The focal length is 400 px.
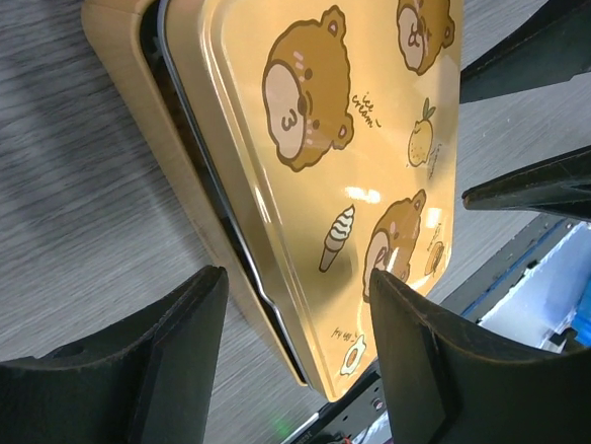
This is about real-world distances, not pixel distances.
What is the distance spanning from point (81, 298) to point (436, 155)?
16.3 centimetres

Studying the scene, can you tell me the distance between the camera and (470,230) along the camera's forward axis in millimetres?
368

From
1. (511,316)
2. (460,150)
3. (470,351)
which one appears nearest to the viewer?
(470,351)

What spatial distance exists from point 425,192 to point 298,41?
0.338ft

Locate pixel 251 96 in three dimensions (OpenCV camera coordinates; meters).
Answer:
(-0.010, -0.030, 0.095)

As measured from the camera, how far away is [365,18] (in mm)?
113

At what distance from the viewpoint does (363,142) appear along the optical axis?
131mm

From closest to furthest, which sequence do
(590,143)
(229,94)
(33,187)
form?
(229,94)
(33,187)
(590,143)

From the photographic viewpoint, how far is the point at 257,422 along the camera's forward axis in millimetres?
290

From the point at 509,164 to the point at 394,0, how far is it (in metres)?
0.296

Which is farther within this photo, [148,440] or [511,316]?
[511,316]

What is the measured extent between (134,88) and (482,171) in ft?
0.981

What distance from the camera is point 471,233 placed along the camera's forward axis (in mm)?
374

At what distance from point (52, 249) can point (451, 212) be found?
0.186 metres

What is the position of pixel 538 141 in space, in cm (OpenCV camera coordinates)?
(23.7, -7.8, 37.8)

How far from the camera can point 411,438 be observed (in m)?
0.094

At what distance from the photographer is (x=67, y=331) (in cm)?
16.8

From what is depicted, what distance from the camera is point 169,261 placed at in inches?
7.23

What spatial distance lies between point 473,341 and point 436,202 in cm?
12.2

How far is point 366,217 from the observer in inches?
5.82

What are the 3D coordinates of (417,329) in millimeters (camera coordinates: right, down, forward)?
(28, 24, 89)

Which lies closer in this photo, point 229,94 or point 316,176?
point 229,94

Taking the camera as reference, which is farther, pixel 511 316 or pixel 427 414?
pixel 511 316
